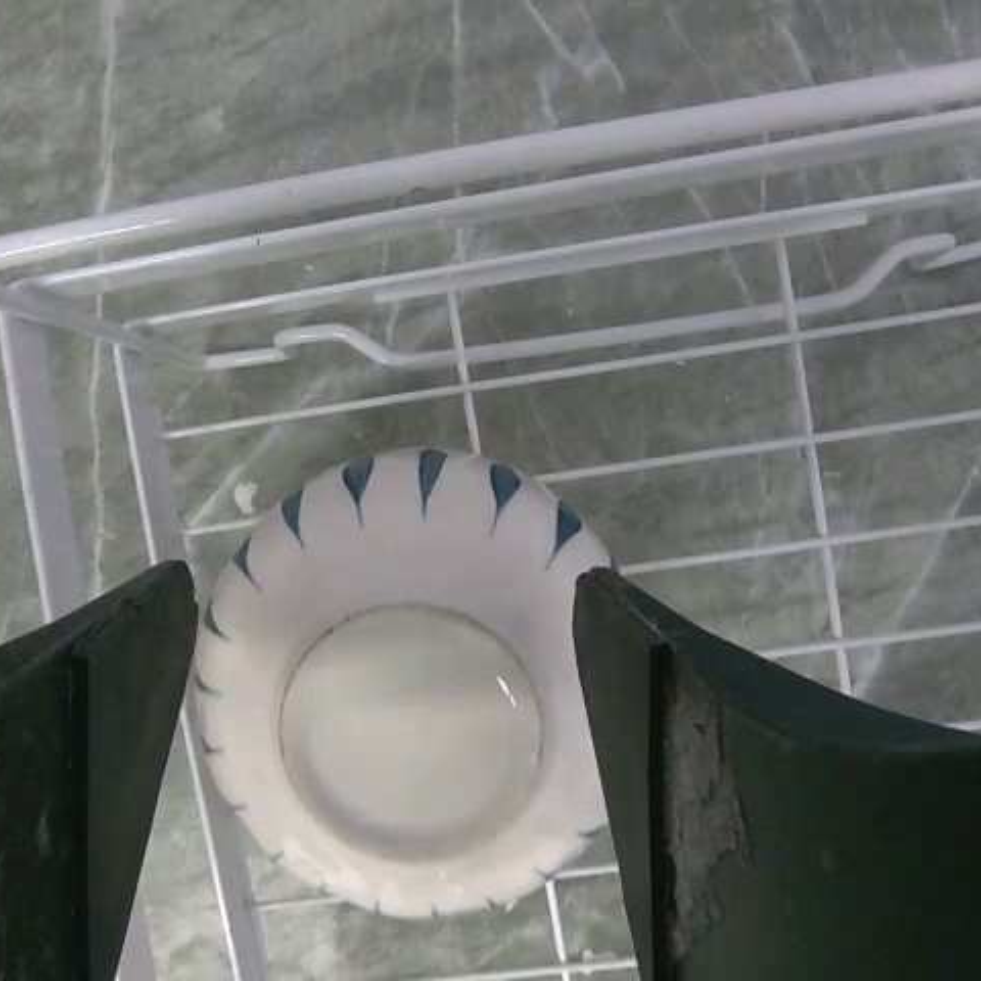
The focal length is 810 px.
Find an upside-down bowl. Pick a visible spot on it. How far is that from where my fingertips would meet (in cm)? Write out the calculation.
Where the fingertips would meet: pixel (397, 575), depth ≈ 14.9 cm
Upside-down bowl: pixel (409, 697), depth ≈ 16.0 cm
Ahead = object depth − fingertip depth = 16.0 − 14.9 = 1.1 cm
Right of the fingertips ≈ 0.2 cm
Down from the fingertips ≈ 2.6 cm
Total distance = √(ahead² + right² + down²) = √(1.1² + 0.2² + 2.6²) = 2.8 cm
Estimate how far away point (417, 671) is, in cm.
16.0
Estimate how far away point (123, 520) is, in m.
0.27
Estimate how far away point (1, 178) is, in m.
0.26
